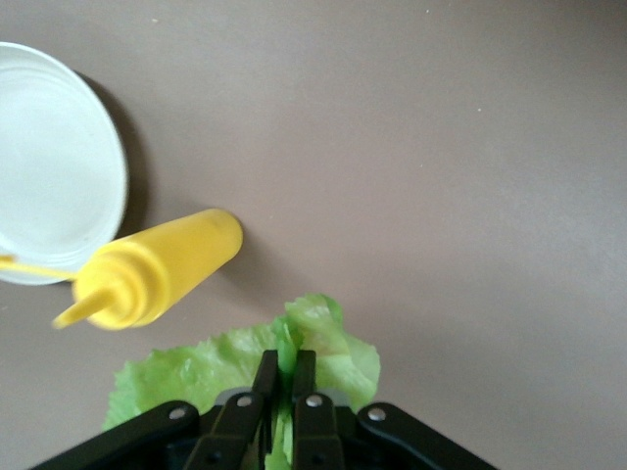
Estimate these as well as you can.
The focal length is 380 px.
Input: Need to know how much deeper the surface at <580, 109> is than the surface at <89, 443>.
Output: 179 millimeters
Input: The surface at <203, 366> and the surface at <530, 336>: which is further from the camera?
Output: the surface at <530, 336>
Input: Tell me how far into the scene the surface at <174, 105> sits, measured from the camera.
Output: 311 millimeters
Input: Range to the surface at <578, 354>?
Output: 312 millimeters
